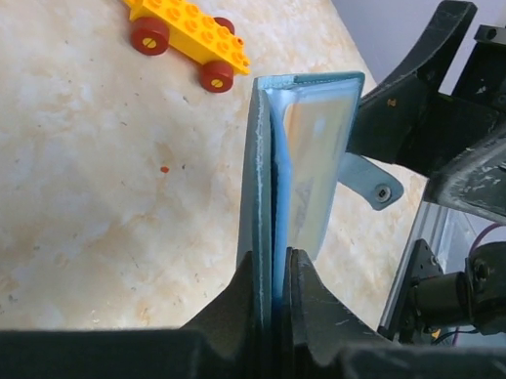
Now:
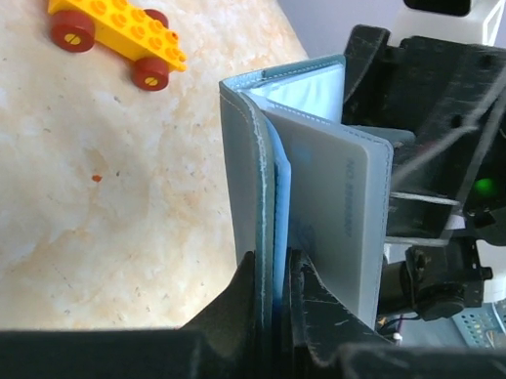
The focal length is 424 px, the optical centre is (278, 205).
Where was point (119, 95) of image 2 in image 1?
[187, 95]
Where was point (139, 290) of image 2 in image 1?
[198, 276]
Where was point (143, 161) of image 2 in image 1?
[206, 157]
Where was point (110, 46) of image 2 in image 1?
[182, 50]
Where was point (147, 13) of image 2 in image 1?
[215, 20]
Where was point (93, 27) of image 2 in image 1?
[167, 32]
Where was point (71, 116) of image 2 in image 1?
[145, 112]
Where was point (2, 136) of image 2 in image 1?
[86, 126]
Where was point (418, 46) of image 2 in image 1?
moved
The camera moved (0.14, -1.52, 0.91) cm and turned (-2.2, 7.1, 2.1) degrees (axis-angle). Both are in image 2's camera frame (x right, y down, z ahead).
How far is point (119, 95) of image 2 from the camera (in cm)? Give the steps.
Match in image 1: (187, 95)
Lens distortion: small
Without the rotation = (187, 95) rotated by (2.2, -7.1, -2.1) degrees = (124, 78)
Disparity in y = 78 - 95 = -17 px
Pixels from centre = 78 - 205 = -127 px
Depth = (focal length * move down - pixels from centre * move ahead) / disparity = (424 * (-1.52) - (-127) * 0.91) / (-17) = (-644.48 - (-115.57)) / (-17) = -528.91 / (-17) = 31.1 cm
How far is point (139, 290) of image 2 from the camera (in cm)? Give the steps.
Match in image 1: (198, 276)
Lens distortion: small
Without the rotation = (198, 276) rotated by (2.2, -7.1, -2.1) degrees = (145, 265)
Disparity in y = 265 - 290 = -25 px
Pixels from centre = 265 - 205 = 60 px
Depth = (focal length * move down - pixels from centre * move ahead) / disparity = (424 * (-1.52) - 60 * 0.91) / (-25) = (-644.48 - 54.6) / (-25) = -699.08 / (-25) = 28.0 cm
